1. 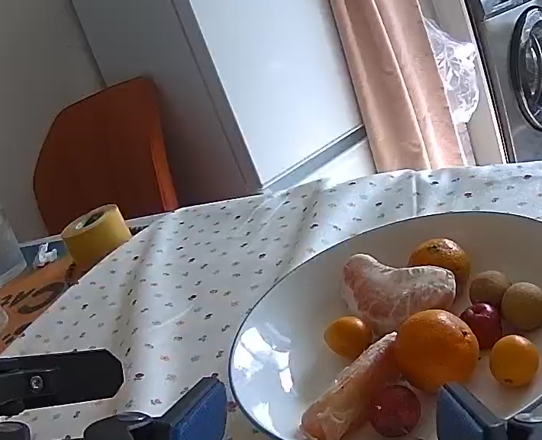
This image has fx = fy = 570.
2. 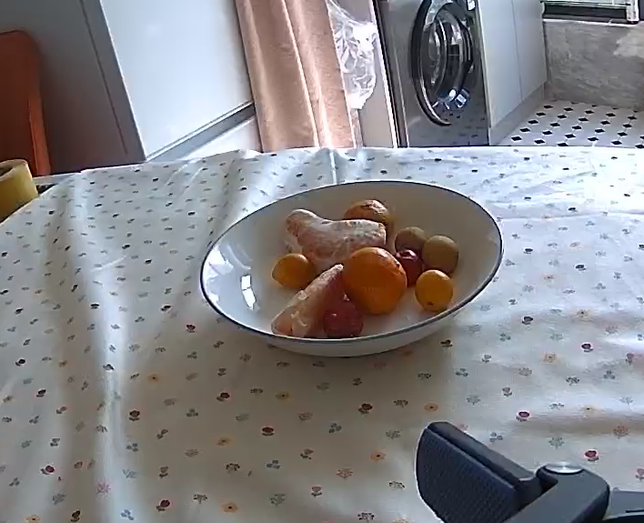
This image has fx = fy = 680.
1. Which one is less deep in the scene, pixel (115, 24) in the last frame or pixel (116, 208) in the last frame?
Pixel (116, 208) in the last frame.
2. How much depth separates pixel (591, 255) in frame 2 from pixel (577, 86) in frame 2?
It's 2.356 meters deeper.
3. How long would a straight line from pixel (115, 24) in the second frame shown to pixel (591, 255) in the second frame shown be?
They're about 0.978 meters apart.
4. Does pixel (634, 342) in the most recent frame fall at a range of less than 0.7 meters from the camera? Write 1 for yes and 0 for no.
1
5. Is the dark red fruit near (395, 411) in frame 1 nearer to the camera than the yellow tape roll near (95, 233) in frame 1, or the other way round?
Should be the dark red fruit.
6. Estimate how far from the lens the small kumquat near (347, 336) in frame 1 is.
Looks like 0.325 meters.
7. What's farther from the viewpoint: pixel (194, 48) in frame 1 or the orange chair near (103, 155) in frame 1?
I'd go with the orange chair near (103, 155) in frame 1.
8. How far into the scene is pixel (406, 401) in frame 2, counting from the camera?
Roughly 0.379 meters from the viewpoint.
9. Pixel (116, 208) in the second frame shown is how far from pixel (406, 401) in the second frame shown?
They're about 0.427 meters apart.
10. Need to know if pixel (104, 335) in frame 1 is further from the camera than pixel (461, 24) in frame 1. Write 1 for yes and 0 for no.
0
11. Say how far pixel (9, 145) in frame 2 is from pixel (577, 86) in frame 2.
approx 2.454 meters
